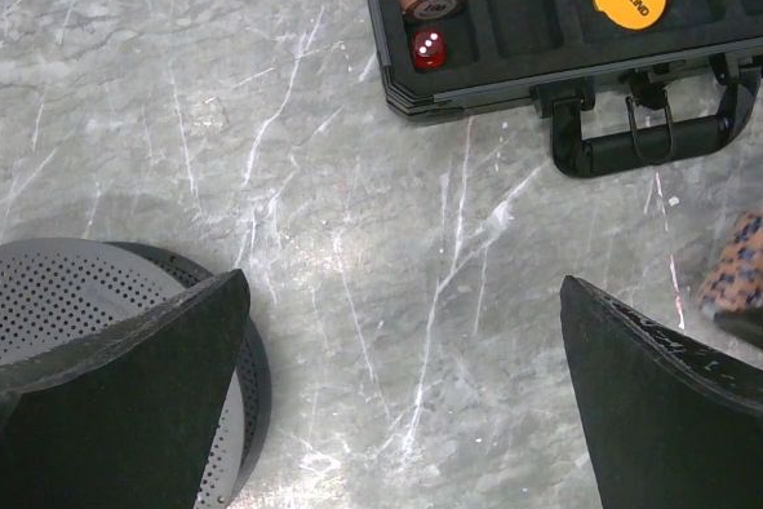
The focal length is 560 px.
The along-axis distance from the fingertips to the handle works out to 18.2 centimetres.
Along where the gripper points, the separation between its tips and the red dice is 21.3 centimetres.
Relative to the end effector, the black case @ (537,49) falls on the right.
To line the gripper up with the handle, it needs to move 12.4 centimetres right.
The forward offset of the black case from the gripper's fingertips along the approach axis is 22.6 centimetres.
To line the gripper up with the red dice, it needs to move 0.6 centimetres right.
